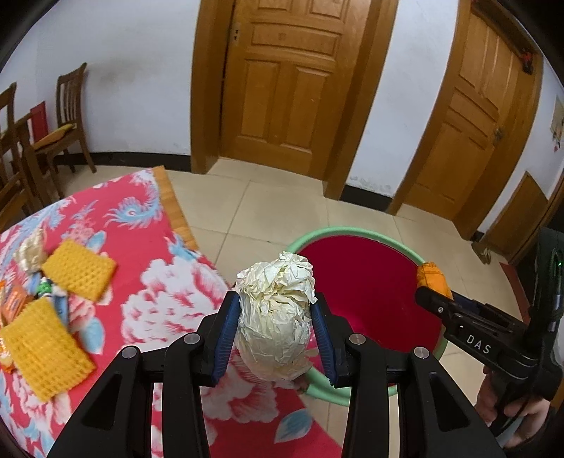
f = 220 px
Find the distance between point (226, 224) and the camera. Give it in millimetres.
=> about 1051 mm
which one is more distant point (187, 69) or point (310, 123)
=> point (310, 123)
Point (336, 301) and point (253, 187): which of them is farther from the lens?
=> point (253, 187)
What depth would a depth sensor at the camera report for point (402, 174)? Give it in millimetres.
=> about 1153 mm
Does point (277, 112) fall at a range of less than 500 mm from the camera? Answer yes or no.
=> no
